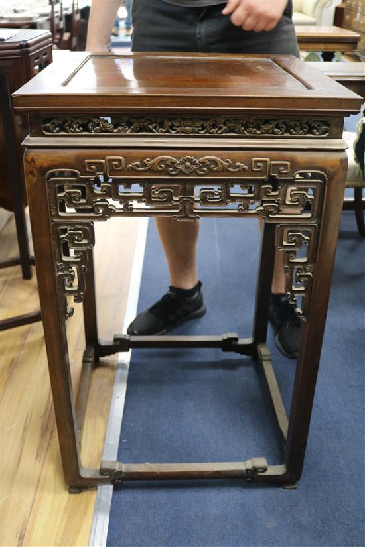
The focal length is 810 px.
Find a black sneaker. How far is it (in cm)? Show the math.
Position in the image: (168, 312)
Edges: (127, 333), (202, 296)
Apparent span = sqrt((202 - 127)^2 + (333 - 296)^2) = 84 px
True span: about 23.3 cm
Distance = focal length * true span / apparent span = 810 * 23.3 / 84 = 224.7 cm
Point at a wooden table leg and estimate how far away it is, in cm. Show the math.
Position in the image: (51, 314)
Edges: (30, 150), (72, 484)
Apparent span = sqrt((72 - 30)^2 + (484 - 150)^2) = 337 px
True span: about 62.4 cm
Distance = focal length * true span / apparent span = 810 * 62.4 / 337 = 150.0 cm
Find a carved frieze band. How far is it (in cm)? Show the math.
Position in the image: (189, 126)
Edges: (42, 124), (328, 126)
Apparent span = sqrt((328 - 42)^2 + (126 - 124)^2) = 286 px
True span: about 48.6 cm
Distance = focal length * true span / apparent span = 810 * 48.6 / 286 = 137.6 cm
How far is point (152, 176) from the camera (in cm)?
137.9
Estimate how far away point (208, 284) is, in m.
2.530
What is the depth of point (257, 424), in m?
1.879
